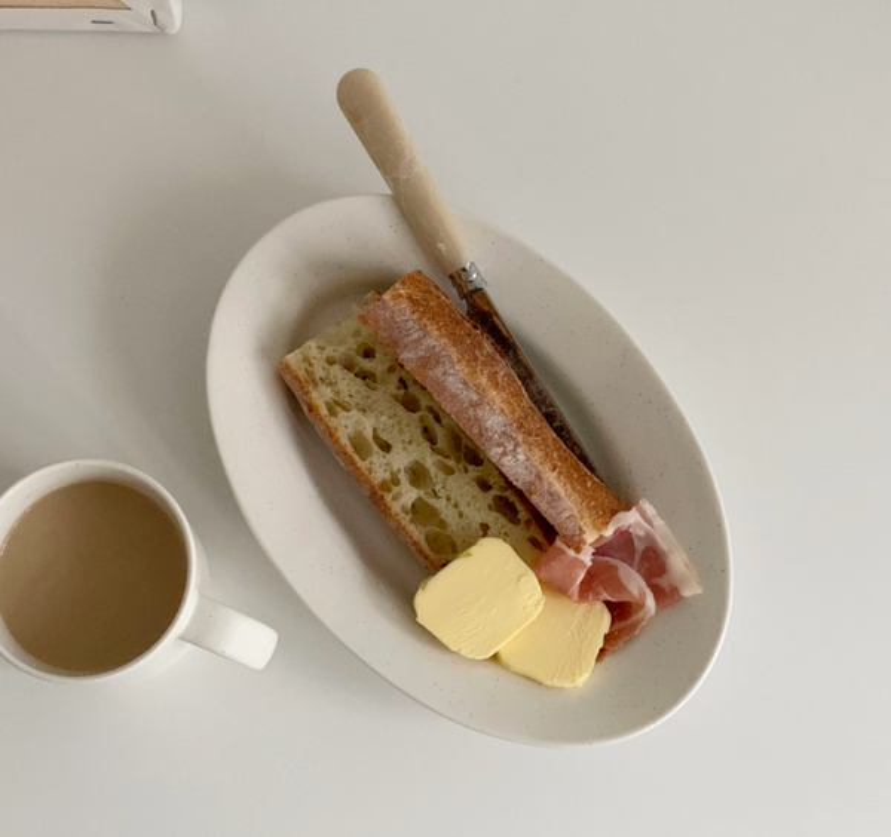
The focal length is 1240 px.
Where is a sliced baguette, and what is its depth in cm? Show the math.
Position in the image: (490, 404)
Edges: (389, 291), (600, 529)
Apparent size = √((600 − 389)² + (529 − 291)²) = 318 px
True size ≈ 13.0 cm
Distance from the camera = focal length × true size ÷ apparent size = 1240 × 13.0 ÷ 318 = 50.7 cm
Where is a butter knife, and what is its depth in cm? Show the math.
Position in the image: (438, 229)
Edges: (346, 74), (596, 475)
Apparent size = √((596 − 346)² + (475 − 74)²) = 473 px
True size ≈ 19.2 cm
Distance from the camera = focal length × true size ÷ apparent size = 1240 × 19.2 ÷ 473 = 50.3 cm
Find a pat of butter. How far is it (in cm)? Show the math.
Position in the image: (480, 600)
Edges: (428, 629), (530, 570)
Apparent size = √((530 − 428)² + (629 − 570)²) = 118 px
True size ≈ 4.7 cm
Distance from the camera = focal length × true size ÷ apparent size = 1240 × 4.7 ÷ 118 = 49.4 cm
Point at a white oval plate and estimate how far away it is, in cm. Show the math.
Position in the image: (360, 534)
Edges: (244, 263), (689, 695)
Apparent size = √((689 − 244)² + (695 − 263)²) = 620 px
True size ≈ 25.3 cm
Distance from the camera = focal length × true size ÷ apparent size = 1240 × 25.3 ÷ 620 = 50.6 cm
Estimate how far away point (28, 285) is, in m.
0.514
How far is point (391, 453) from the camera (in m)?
0.519
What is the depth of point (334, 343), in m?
0.520
